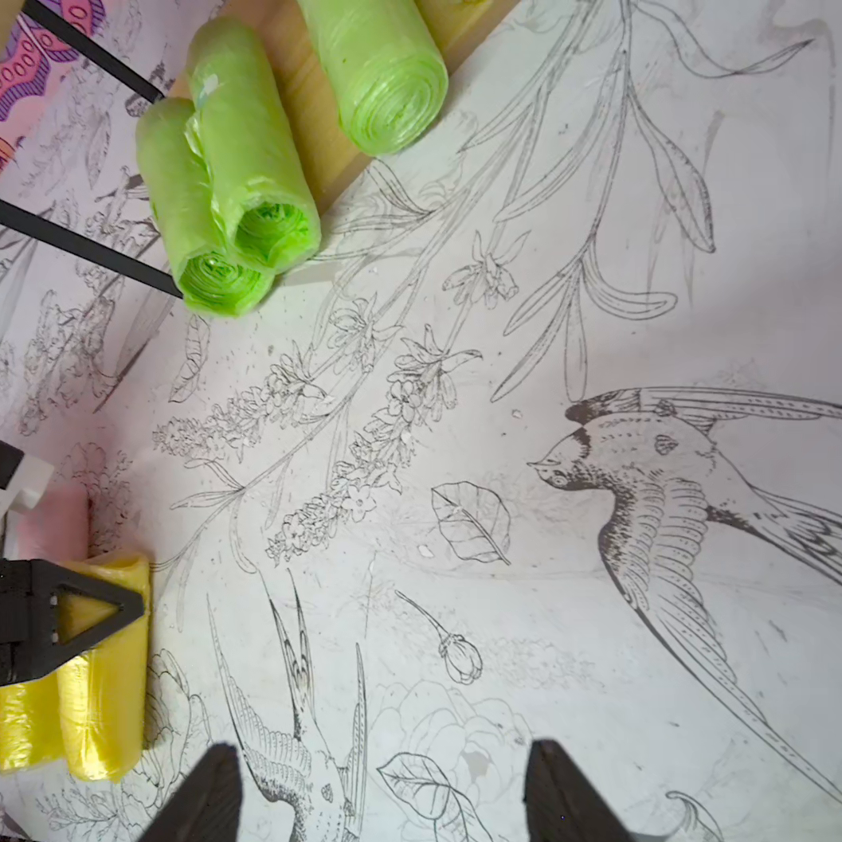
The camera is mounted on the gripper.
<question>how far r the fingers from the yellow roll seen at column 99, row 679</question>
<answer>346 millimeters</answer>
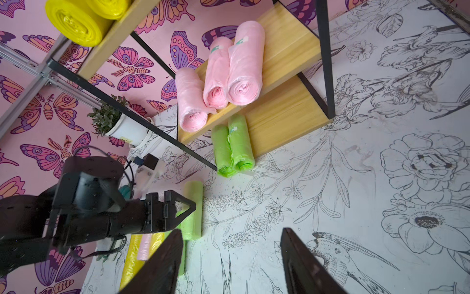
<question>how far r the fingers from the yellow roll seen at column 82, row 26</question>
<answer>271 millimeters</answer>
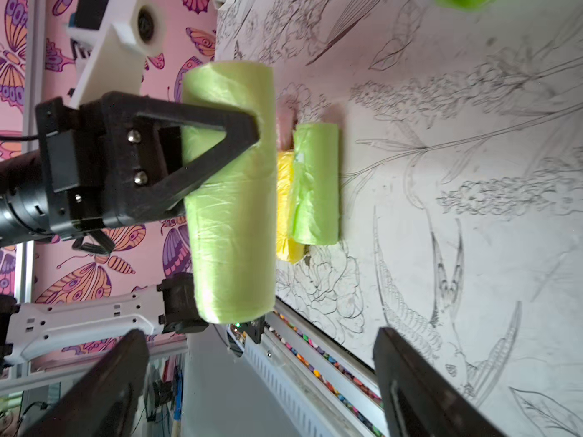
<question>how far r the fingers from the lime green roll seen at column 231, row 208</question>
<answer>70 millimeters</answer>
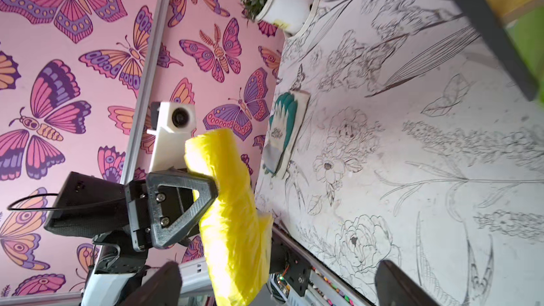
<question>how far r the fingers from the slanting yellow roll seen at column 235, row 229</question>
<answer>99 millimeters</answer>
